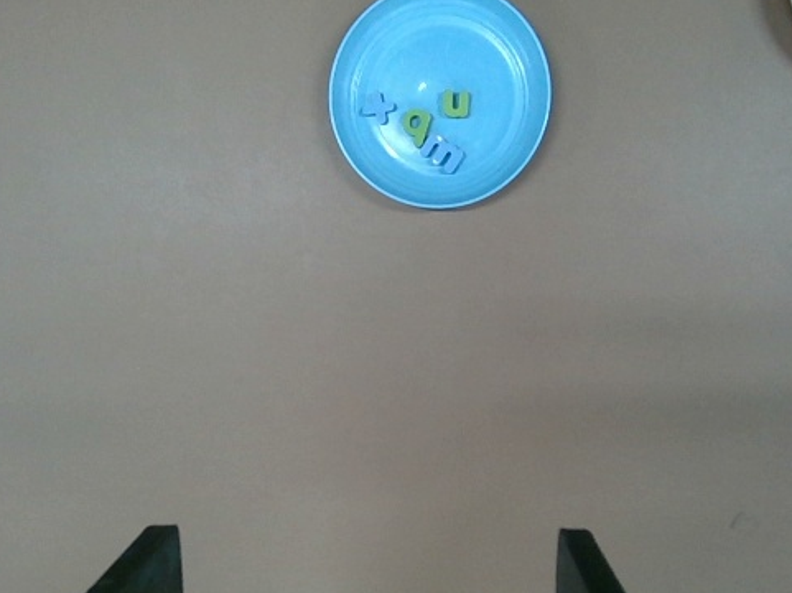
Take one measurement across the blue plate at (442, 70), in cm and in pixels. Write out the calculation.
True size ~ 20.0 cm
Opposite edges: (330, 94), (550, 94)
Size in the image = 550 - 330 = 220 px
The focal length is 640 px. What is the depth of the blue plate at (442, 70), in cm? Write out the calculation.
Distance = focal length * true size / size in the image = 640 * 20.0 / 220 = 58.2 cm
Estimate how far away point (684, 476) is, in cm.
63.2
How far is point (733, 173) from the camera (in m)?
0.590
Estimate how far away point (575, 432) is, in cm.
63.2
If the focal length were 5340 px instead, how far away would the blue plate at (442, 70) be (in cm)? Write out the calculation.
Distance = focal length * true size / size in the image = 5340 * 20.0 / 220 = 485.5 cm
